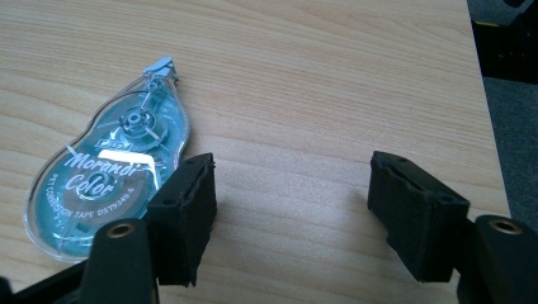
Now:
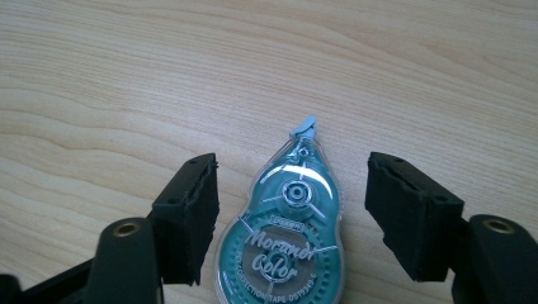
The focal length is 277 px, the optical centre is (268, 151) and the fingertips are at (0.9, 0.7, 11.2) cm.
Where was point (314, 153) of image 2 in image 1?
[164, 88]
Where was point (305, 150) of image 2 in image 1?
[154, 84]
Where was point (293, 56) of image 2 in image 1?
[171, 18]
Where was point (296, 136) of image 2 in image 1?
[146, 73]
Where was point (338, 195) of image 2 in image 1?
[185, 125]
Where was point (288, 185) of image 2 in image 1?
[125, 113]
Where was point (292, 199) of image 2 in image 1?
[128, 124]
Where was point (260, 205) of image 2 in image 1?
[94, 133]
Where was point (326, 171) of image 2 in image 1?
[176, 105]
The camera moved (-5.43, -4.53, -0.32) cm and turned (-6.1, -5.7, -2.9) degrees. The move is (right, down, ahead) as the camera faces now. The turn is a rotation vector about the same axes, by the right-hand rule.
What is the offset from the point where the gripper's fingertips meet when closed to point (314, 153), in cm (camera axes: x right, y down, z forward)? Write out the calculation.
In image 1: (164, 88)
Lens distortion: small
With the camera's turn undone = (164, 88) rotated by (6.1, 5.7, 2.9) degrees = (196, 54)
Disparity in x = 196 - 314 = -118 px
Pixels from centre = 196 - 268 = -72 px
Depth = (focal length * move right - pixels from centre * move ahead) / disparity = (277 * (-5.43) - (-72) * (-0.32)) / (-118) = (-1504.11 - 23.04) / (-118) = -1527.15 / (-118) = 12.9 cm
Right of the camera = (x - centre x) * depth / focal length = (314 - 268) * 12.9 / 277 = 2.1 cm
Down from the camera = (y - centre y) * depth / focal length = (153 - 151) * 12.9 / 277 = 0.1 cm
From the fingertips = (right, down, depth) - fingertips = (2.1, 0.1, 12.9) - (0.9, 0.7, 11.2) = (1.2, -0.6, 1.7) cm
Between the fingers? no
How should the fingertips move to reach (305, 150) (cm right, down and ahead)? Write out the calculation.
In image 1: (154, 84)
Lens distortion: small
With the camera's turn undone = (154, 84) rotated by (6.1, 5.7, 2.9) degrees = (186, 50)
Disparity in x = 186 - 305 = -119 px
Pixels from centre = 186 - 268 = -82 px
Depth = (focal length * move right - pixels from centre * move ahead) / disparity = (277 * (-5.43) - (-82) * (-0.32)) / (-119) = (-1504.11 - 26.24) / (-119) = -1530.35 / (-119) = 12.9 cm
Right of the camera = (x - centre x) * depth / focal length = (305 - 268) * 12.9 / 277 = 1.7 cm
Down from the camera = (y - centre y) * depth / focal length = (150 - 151) * 12.9 / 277 = 0.0 cm
From the fingertips = (right, down, depth) - fingertips = (1.7, 0.0, 12.9) - (0.9, 0.7, 11.2) = (0.8, -0.7, 1.7) cm
Between the fingers? no
